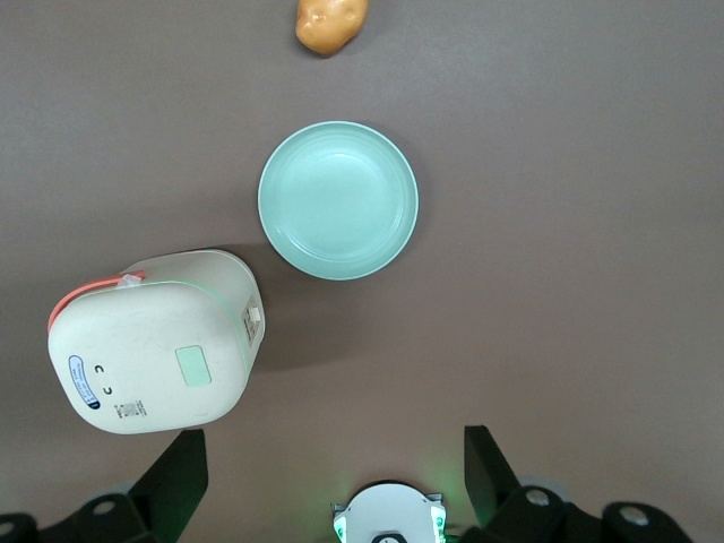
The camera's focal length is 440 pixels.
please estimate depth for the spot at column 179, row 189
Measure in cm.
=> It's about 55.7 centimeters away.
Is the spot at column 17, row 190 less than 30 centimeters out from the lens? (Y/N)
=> N
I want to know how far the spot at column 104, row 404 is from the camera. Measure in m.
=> The spot at column 104, row 404 sits about 0.445 meters away.
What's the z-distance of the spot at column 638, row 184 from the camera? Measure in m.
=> 0.566 meters, roughly.
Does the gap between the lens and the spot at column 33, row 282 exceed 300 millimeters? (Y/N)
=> Y
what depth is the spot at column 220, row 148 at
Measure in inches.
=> I'd estimate 21.3 inches.
